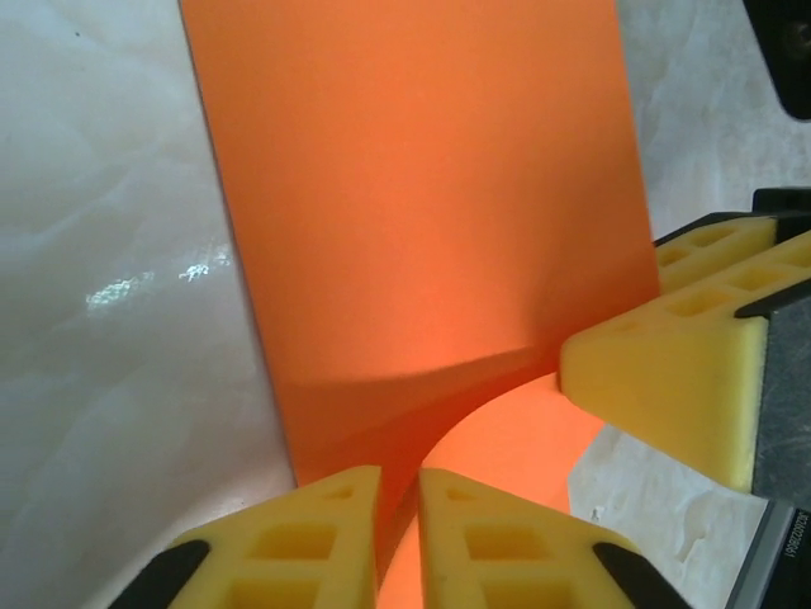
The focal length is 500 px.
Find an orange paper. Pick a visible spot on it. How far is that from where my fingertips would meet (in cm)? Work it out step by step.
Where the fingertips would meet: pixel (401, 490), depth ~ 9.4 cm
Orange paper: pixel (426, 157), depth ~ 10.5 cm
Ahead = object depth - fingertip depth = 10.5 - 9.4 = 1.1 cm
Right of the fingertips ~ 0.5 cm
Down from the fingertips ~ -6.6 cm
Distance = sqrt(ahead**2 + right**2 + down**2) = sqrt(1.1**2 + 0.5**2 + (-6.6)**2) = 6.7 cm
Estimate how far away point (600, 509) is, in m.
0.194
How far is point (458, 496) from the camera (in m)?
0.078
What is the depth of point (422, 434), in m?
0.108
